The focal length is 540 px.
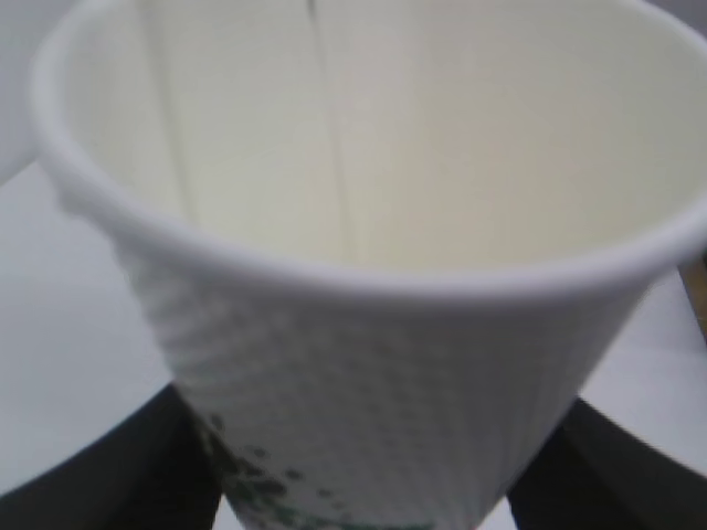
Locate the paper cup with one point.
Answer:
(365,287)

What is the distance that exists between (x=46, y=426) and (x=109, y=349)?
57mm

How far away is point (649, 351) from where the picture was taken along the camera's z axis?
0.338m

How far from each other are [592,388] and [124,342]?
11.28 inches

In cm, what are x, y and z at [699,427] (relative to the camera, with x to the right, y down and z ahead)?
(18.6, 9.7, 29.5)

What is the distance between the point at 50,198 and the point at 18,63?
16.7cm

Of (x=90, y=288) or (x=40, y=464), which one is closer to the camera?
(x=40, y=464)

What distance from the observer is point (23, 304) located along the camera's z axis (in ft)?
1.239

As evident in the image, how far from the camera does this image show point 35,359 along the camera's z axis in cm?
33.8

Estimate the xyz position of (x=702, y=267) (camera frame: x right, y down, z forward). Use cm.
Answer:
(24.5, 1.5, 38.7)

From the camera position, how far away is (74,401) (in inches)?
12.33

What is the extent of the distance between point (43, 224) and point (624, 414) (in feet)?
1.464

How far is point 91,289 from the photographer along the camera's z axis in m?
0.389

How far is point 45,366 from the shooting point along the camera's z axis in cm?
33.4

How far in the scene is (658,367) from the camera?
1.077 feet

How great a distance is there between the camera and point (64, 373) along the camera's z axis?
1.081ft

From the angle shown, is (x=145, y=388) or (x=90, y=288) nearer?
(x=145, y=388)
